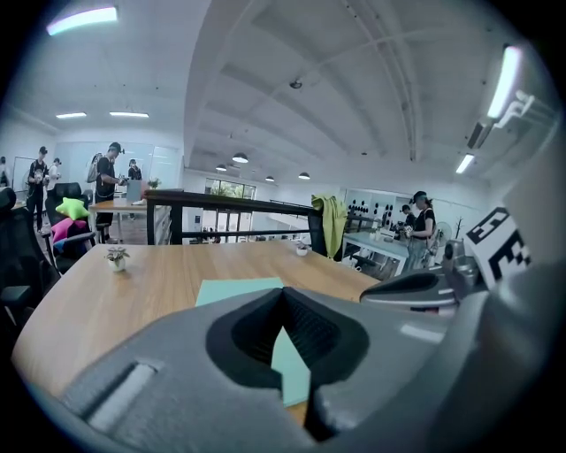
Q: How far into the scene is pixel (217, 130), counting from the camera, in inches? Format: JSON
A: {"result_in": 164.3}
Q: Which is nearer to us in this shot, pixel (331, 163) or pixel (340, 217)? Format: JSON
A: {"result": "pixel (340, 217)"}
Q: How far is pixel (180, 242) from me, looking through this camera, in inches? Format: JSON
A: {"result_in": 25.8}
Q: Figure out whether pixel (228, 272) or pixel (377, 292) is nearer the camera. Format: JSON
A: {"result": "pixel (377, 292)"}
